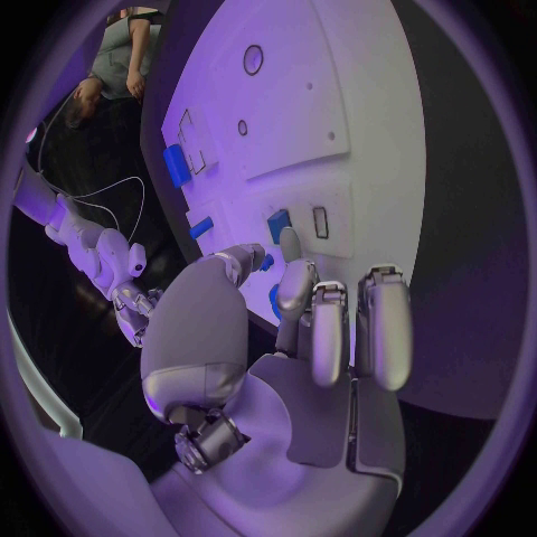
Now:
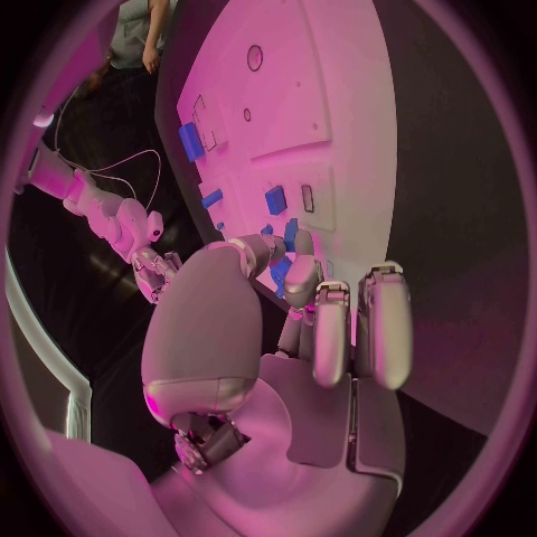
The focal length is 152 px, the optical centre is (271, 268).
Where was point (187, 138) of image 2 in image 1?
[172, 161]
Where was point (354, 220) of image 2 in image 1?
[375, 244]
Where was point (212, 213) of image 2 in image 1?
[201, 243]
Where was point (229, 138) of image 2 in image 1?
[221, 157]
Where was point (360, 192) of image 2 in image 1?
[384, 212]
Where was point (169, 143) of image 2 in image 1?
[154, 169]
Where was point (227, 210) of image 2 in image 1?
[219, 240]
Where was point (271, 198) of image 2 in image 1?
[275, 225]
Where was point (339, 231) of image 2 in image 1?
[357, 257]
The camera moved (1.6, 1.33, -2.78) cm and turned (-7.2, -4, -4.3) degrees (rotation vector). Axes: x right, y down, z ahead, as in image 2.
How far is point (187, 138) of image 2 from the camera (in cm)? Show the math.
Same point in image 1: (172, 161)
Lens distortion: too large to triangulate
Estimated depth ≈ 21.1 cm
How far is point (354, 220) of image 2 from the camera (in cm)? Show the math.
Same point in image 1: (375, 244)
Lens distortion: too large to triangulate
Estimated depth ≈ 12.2 cm
